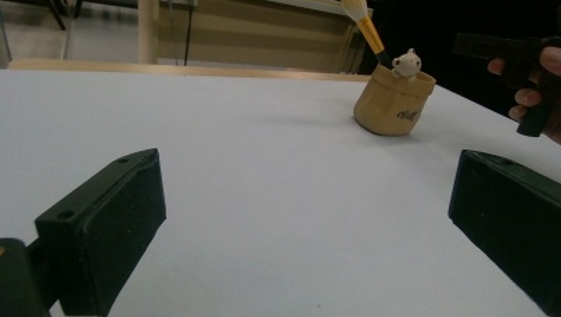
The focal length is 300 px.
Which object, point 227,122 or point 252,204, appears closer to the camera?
point 252,204

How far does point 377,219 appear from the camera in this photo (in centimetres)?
24.3

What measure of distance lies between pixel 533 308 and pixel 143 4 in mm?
1827

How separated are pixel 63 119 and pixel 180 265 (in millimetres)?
187

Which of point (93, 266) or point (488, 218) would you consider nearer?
point (93, 266)

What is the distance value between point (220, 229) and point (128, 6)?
3631 mm

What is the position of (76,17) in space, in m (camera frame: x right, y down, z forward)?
(-2.061, -1.431, 2.977)

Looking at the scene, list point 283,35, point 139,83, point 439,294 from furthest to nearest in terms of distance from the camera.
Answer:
point 283,35
point 139,83
point 439,294

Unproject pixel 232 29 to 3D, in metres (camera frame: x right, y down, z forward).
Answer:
(-0.253, -0.671, 1.554)

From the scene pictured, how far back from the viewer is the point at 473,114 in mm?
568

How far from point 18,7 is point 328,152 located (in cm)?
386.4

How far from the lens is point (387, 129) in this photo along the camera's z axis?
1.241 ft

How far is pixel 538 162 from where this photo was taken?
0.439m

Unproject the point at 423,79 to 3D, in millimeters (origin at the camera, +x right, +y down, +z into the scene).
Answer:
(186, -103, 392)

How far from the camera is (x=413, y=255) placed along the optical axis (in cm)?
21.7

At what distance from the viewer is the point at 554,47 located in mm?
307

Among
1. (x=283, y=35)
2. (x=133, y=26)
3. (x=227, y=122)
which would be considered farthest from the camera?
(x=133, y=26)

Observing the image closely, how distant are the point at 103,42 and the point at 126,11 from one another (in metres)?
1.349

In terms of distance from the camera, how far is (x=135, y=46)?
261.6 centimetres

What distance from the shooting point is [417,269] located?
0.678 feet

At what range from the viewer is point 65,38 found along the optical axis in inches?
95.13

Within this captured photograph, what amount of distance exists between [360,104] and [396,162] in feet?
0.318

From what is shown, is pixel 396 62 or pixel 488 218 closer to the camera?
pixel 488 218
